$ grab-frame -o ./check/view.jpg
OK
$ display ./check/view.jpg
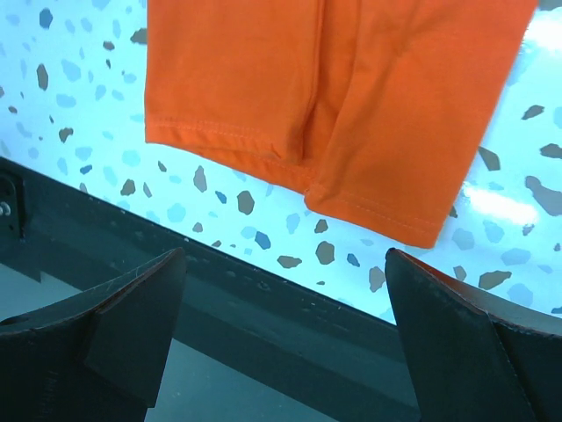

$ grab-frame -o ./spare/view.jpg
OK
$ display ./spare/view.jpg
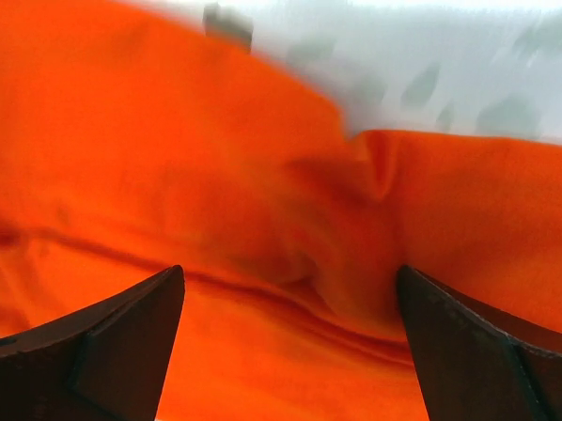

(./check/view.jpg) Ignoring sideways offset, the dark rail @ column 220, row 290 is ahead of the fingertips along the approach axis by 5.9 cm.
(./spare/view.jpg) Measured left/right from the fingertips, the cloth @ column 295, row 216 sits 0.2 cm right.
